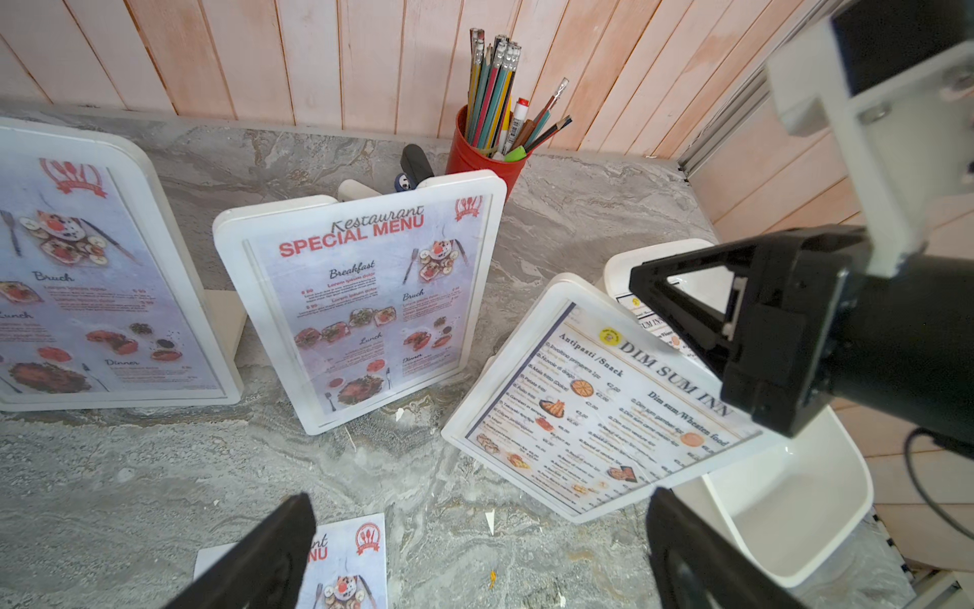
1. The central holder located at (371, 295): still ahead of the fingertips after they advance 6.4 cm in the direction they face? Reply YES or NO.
YES
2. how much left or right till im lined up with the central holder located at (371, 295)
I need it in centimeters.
left: 7.2
